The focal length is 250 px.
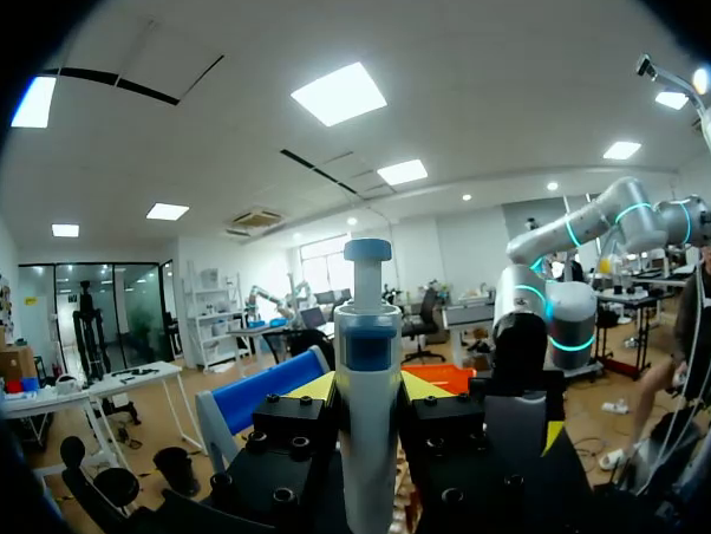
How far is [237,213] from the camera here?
3832mm

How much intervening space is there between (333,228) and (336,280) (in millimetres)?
1430

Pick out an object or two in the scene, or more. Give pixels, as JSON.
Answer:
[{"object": "pipette", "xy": [369, 386]}]

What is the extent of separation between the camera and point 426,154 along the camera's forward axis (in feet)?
9.393

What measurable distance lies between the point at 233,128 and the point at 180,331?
4004mm

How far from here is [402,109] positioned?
77.06 inches

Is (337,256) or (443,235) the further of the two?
(337,256)

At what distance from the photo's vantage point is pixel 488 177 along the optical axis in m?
3.458

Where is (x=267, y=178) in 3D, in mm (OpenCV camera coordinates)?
(-1123, -1128, 2927)

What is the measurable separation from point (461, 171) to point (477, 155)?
0.538 metres

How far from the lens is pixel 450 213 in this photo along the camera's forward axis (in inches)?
205.90

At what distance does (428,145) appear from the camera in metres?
2.655

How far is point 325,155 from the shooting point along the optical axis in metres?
2.657

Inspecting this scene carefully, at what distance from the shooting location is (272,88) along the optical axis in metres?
1.478

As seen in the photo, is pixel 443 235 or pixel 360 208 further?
pixel 443 235

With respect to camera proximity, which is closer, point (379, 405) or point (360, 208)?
point (379, 405)

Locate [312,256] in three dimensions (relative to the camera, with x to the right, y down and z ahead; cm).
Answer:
(-113.2, -26.7, 654.3)

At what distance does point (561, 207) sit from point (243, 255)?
24.483 ft
